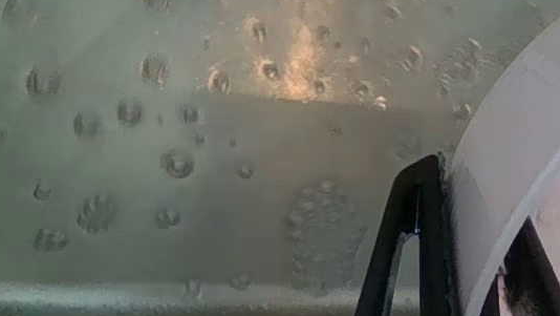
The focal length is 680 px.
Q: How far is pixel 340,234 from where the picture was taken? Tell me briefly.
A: From the lens, pixel 340,234 is about 36.6 cm away.
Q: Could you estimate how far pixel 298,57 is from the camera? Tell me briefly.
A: Measured from the camera, pixel 298,57 is 32.4 cm away.
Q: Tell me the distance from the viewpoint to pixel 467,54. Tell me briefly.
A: The camera is separated from pixel 467,54 by 33.4 cm.
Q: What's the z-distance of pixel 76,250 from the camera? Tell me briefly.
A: From the viewpoint of this photo, pixel 76,250 is 35.1 cm away.
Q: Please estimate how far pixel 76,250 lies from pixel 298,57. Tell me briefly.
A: A straight line from pixel 76,250 to pixel 298,57 would be 14.5 cm long.
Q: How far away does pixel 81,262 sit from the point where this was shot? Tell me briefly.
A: Pixel 81,262 has a depth from the camera of 35.3 cm.
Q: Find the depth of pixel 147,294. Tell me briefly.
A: Pixel 147,294 is at a depth of 36.3 cm.
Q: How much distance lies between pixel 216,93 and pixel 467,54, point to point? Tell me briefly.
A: The 3D distance between pixel 216,93 and pixel 467,54 comes to 12.3 cm.
